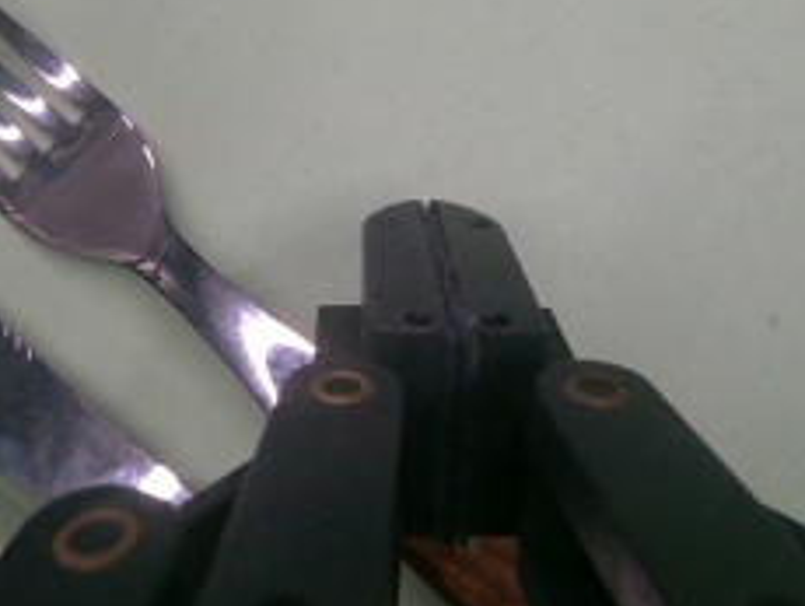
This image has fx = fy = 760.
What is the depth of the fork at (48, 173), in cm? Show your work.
Physical span ≈ 2.4 cm
Edges: (6, 216), (115, 107)
Span in pixels = sqrt((115 - 6)^2 + (216 - 107)^2) = 154 px
Distance = focal length * physical span / span in pixels = 760 * 2.4 / 154 = 11.8 cm
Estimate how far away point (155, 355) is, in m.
0.115
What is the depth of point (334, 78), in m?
0.127
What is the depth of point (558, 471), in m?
0.065
